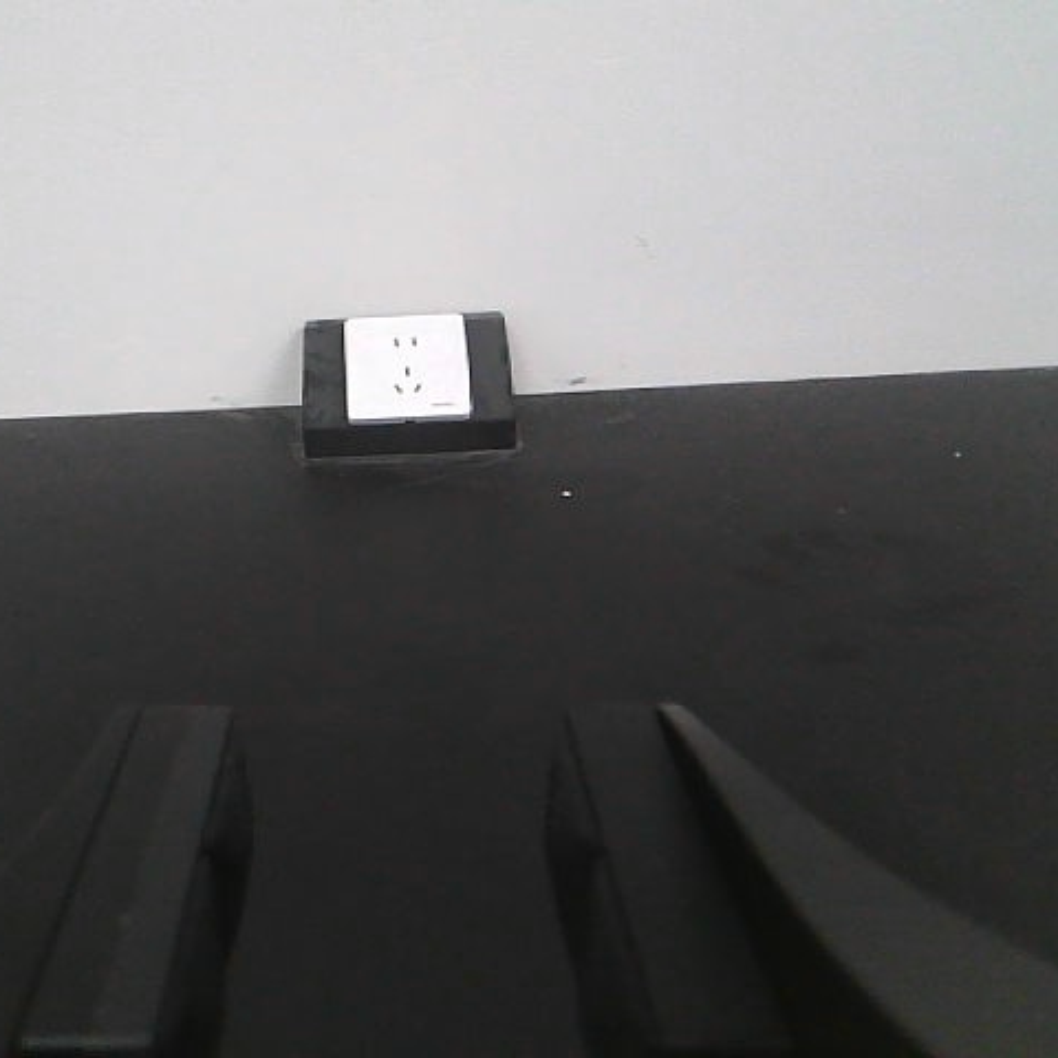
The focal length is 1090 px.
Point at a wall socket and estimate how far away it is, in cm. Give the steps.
Pixel: (404, 362)
Edge pixels: (344, 371), (468, 366)
Size in pixels = sqrt((468 - 344)**2 + (371 - 366)**2) = 124 px
Physical size ~ 8.6 cm
Distance = focal length * physical size / size in pixels = 1090 * 8.6 / 124 = 75.6 cm
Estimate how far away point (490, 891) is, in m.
0.43
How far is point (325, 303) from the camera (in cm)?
79.1
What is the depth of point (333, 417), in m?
0.74
